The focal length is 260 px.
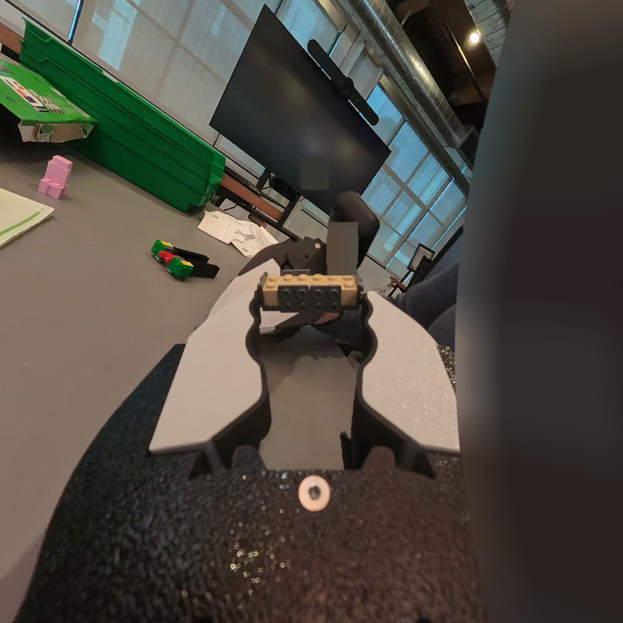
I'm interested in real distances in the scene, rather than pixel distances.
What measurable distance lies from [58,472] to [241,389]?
0.331 ft

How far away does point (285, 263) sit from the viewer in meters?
0.274

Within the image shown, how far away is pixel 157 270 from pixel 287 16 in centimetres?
441.6

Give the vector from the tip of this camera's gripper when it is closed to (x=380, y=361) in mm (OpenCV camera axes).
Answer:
(22, 25, -59)

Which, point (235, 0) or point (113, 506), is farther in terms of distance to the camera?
point (235, 0)

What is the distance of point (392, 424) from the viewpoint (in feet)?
0.216

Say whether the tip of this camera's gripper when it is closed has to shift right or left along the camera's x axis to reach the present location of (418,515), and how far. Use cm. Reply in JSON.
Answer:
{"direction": "right", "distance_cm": 1.9}

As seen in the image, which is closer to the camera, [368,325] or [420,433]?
[420,433]

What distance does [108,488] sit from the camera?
54mm

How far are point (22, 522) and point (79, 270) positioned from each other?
182 millimetres

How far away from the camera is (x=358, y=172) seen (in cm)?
294.8

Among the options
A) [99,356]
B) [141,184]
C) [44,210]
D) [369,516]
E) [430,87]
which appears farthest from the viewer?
[430,87]

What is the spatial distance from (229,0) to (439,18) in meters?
2.251

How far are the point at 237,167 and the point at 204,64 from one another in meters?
1.086

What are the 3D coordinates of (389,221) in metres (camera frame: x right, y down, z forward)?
(1.470, -1.697, 4.944)

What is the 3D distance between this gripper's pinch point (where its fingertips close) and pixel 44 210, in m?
0.279

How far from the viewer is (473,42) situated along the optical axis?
2.721 metres

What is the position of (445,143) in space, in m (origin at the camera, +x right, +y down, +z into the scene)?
(1.995, -2.498, 3.896)

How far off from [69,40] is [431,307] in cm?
441.7

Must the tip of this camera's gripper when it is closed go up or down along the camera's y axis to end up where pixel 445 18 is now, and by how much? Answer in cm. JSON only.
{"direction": "up", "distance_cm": 301.9}

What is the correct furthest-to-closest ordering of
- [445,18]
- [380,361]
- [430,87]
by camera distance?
[430,87] → [445,18] → [380,361]

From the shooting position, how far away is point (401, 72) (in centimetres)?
314.6

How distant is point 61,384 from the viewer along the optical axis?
0.444ft

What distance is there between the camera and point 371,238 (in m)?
0.221

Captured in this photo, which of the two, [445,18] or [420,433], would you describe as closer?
[420,433]

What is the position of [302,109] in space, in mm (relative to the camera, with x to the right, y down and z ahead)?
(-87, -1907, 2464)

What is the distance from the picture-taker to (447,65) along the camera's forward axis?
130.00 inches
